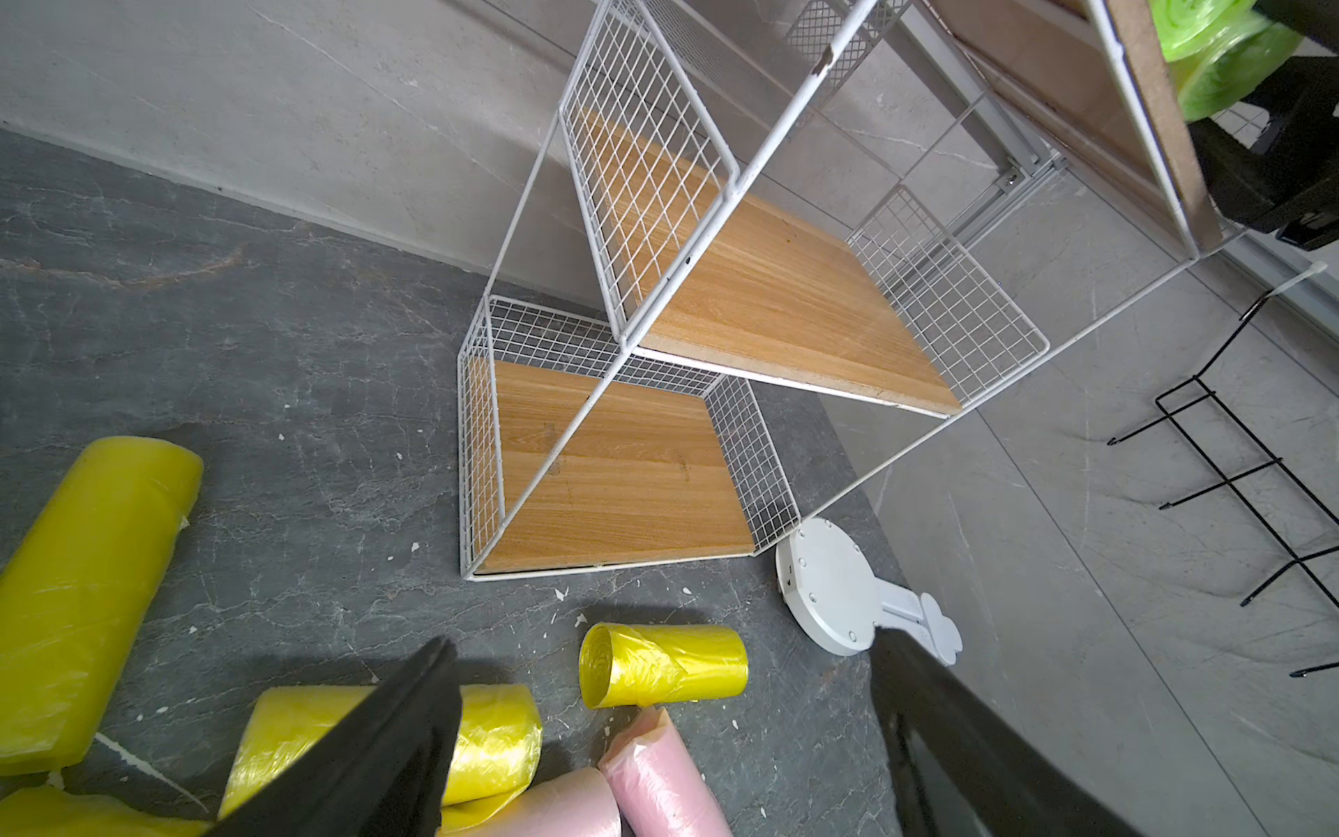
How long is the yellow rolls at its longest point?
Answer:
~0.132 m
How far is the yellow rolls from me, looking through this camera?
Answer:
~0.330 m
